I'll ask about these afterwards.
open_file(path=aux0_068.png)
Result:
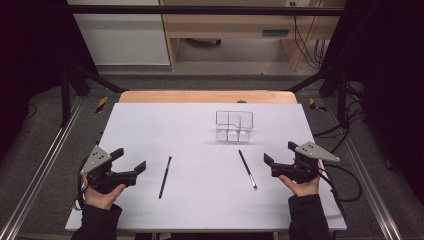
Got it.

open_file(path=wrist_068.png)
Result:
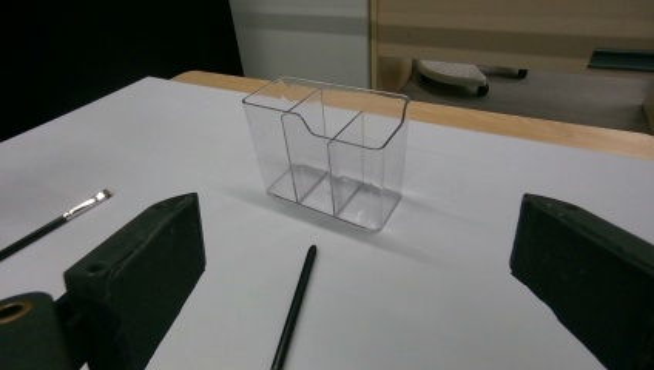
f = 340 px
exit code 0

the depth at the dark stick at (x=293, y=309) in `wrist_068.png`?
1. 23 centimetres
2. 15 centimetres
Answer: 1
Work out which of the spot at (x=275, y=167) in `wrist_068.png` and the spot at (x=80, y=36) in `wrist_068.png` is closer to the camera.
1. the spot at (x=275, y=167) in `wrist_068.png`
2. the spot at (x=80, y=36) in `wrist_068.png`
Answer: 1
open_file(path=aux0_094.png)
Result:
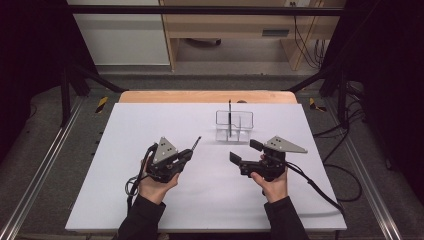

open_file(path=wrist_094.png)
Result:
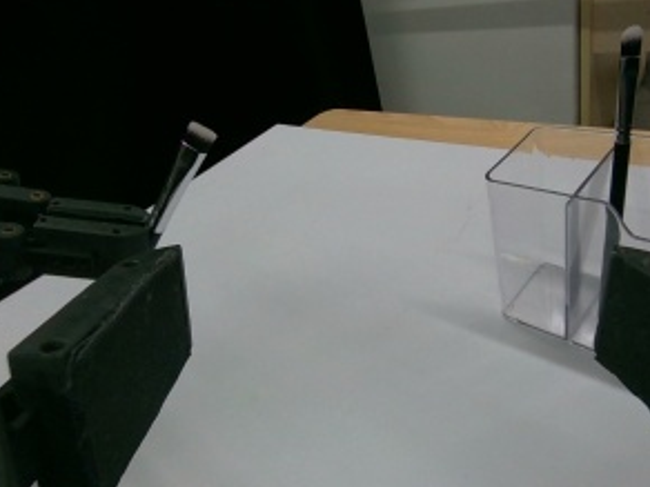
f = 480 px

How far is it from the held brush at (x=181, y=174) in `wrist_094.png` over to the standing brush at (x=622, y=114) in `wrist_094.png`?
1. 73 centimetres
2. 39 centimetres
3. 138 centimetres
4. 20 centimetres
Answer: 4
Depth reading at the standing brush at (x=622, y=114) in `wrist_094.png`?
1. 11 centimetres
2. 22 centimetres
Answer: 2
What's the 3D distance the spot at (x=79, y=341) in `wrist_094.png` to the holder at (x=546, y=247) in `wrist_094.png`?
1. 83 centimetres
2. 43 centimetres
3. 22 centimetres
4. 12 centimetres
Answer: 3
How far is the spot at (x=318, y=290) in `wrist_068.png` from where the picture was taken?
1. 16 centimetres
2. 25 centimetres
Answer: 2
